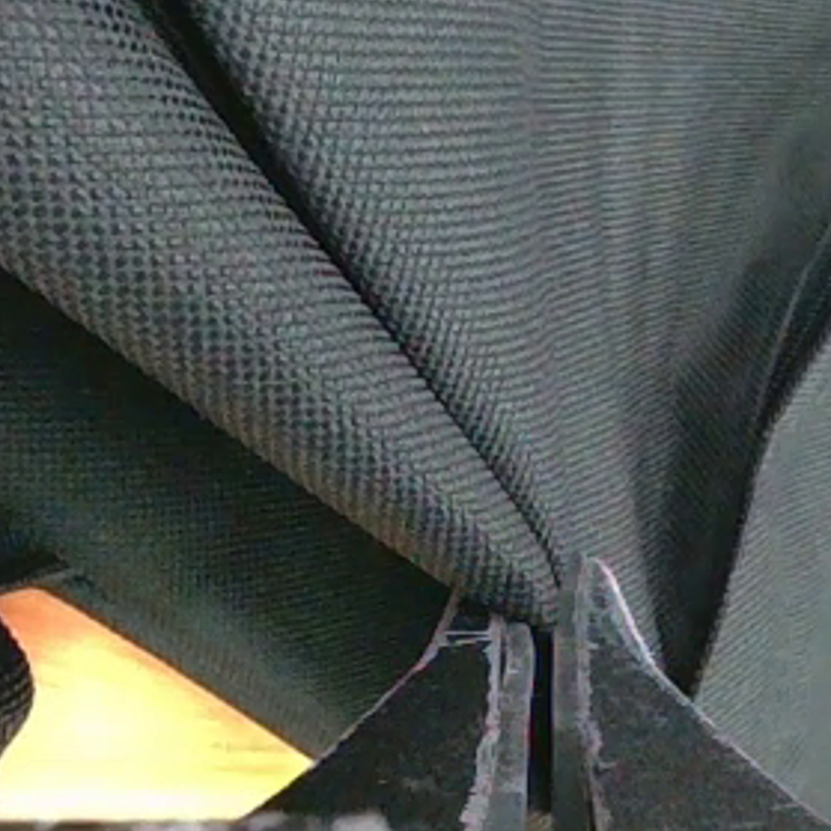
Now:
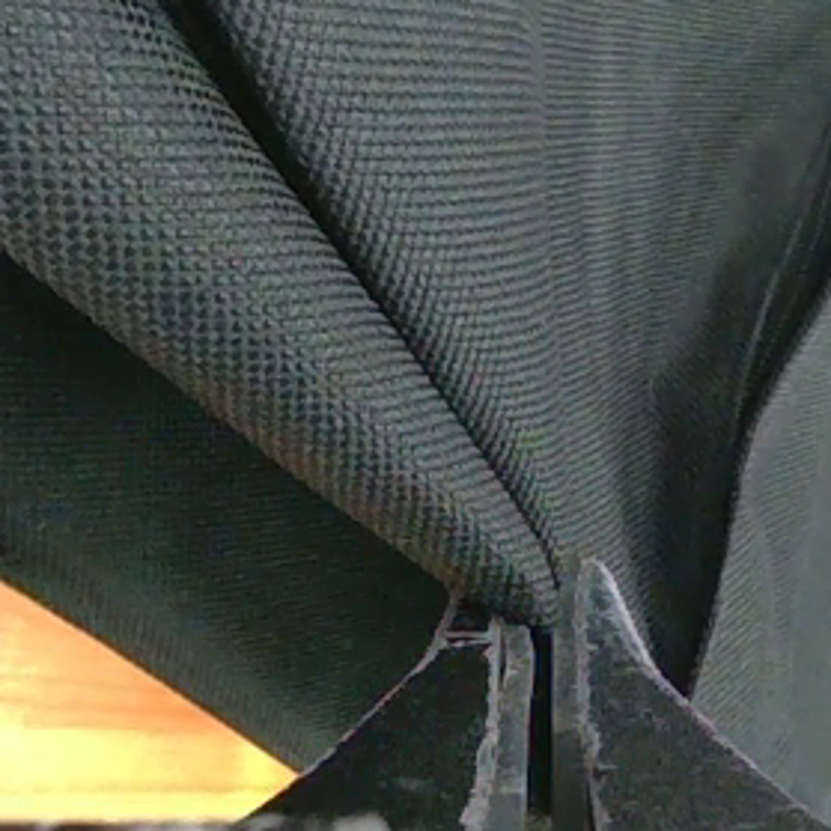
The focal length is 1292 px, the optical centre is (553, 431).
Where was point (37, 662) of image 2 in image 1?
[117, 722]
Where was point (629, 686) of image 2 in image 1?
on the gripper
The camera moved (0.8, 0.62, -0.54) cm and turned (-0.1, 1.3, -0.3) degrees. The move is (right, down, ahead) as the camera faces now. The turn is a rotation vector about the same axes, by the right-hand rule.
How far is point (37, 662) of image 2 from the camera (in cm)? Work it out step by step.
In image 1: (117, 722)
Lens distortion: small
Without the rotation = (117, 722) rotated by (0.1, -1.3, 0.3) degrees = (83, 720)
Parallax in y = 720 - 662 = 58 px
Pixels from centre = 720 - 431 = 289 px
Depth = (focal length * move down - pixels from centre * move ahead) / parallax = (1292 * 0.62 - 289 * (-0.54)) / 58 = (801.04 - (-156.06)) / 58 = 957.1 / 58 = 16.5 cm
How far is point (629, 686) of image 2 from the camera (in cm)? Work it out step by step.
In image 1: it moves with the camera, so can't triangulate
Depth by eye: about 10.2 cm
